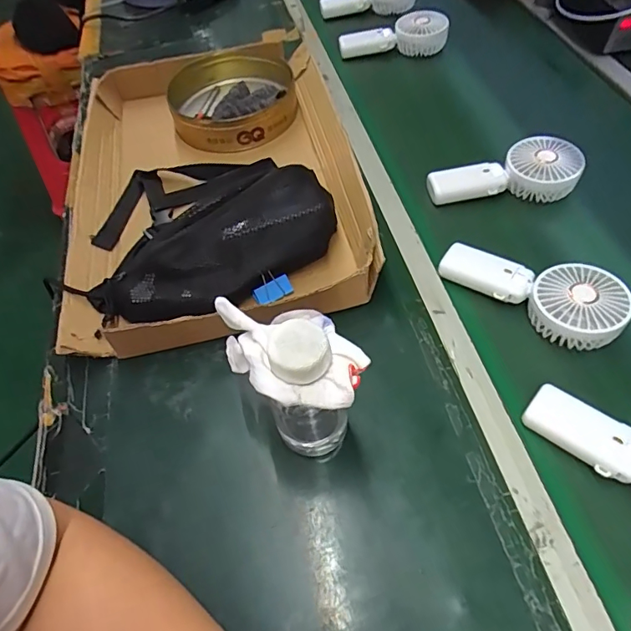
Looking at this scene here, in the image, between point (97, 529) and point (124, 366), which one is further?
point (124, 366)

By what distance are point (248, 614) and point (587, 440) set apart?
0.310 meters

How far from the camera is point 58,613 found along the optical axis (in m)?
0.292

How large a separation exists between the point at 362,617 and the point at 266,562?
0.274 ft

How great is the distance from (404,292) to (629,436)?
23.9 centimetres

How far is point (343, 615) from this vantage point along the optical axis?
35.2 cm

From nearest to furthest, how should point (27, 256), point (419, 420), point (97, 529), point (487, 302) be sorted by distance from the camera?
point (97, 529) < point (419, 420) < point (487, 302) < point (27, 256)

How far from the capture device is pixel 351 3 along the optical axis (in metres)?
0.918

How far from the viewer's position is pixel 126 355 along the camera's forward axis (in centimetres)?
47.9

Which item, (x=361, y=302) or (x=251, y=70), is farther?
(x=251, y=70)

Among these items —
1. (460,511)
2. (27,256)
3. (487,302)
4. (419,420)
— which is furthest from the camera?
(27,256)

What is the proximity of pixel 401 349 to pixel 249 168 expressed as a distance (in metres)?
0.326

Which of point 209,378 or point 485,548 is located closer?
point 485,548

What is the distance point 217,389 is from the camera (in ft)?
1.527

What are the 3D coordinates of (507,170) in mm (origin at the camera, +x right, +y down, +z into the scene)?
(243, -184, 603)

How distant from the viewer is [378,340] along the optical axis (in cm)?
48.3

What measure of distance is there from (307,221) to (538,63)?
22.54 inches

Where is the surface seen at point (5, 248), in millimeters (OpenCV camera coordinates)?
(-1029, -222, 1529)

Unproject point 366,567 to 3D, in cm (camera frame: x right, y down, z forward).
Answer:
(4.0, 19.9, 37.1)

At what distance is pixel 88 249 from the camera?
0.554m

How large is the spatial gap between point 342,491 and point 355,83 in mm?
733

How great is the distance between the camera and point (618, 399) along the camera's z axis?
1.609ft

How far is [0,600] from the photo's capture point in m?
0.277
